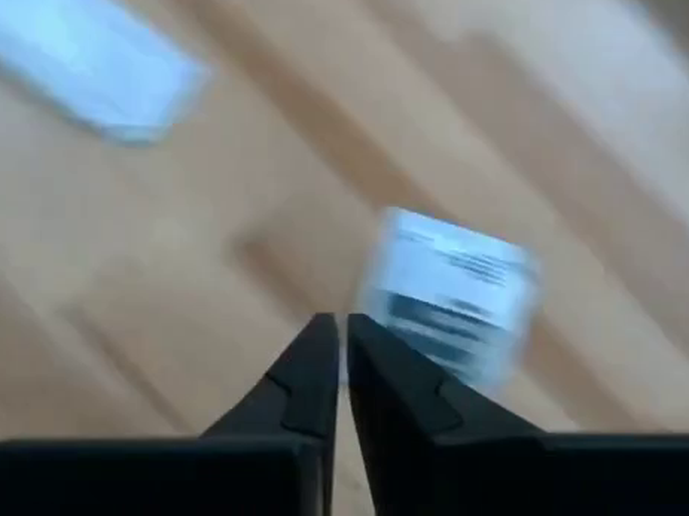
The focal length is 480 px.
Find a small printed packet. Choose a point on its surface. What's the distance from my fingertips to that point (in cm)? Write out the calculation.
Where the fingertips would meet: pixel (349, 330), depth ≈ 10.9 cm
Small printed packet: pixel (448, 295), depth ≈ 15.5 cm
Forward = object depth − fingertip depth = 15.5 − 10.9 = 4.6 cm
Right of the fingertips ≈ 3.6 cm
Down from the fingertips ≈ -0.3 cm
Distance = √(forward² + right² + down²) = √(4.6² + 3.6² + (-0.3)²) = 5.8 cm
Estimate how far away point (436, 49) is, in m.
0.156
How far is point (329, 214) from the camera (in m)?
0.152
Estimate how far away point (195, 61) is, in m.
0.147
